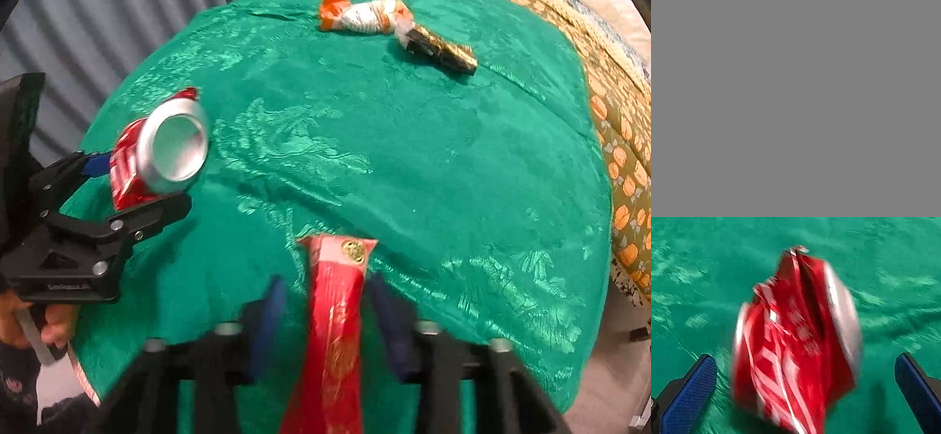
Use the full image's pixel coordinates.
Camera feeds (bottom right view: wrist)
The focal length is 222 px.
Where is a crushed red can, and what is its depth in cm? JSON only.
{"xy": [796, 354], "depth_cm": 9.1}
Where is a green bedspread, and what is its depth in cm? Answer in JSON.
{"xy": [697, 217], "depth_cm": 19.4}
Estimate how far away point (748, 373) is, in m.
0.08
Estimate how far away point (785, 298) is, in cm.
10.2
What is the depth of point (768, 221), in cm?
19.9
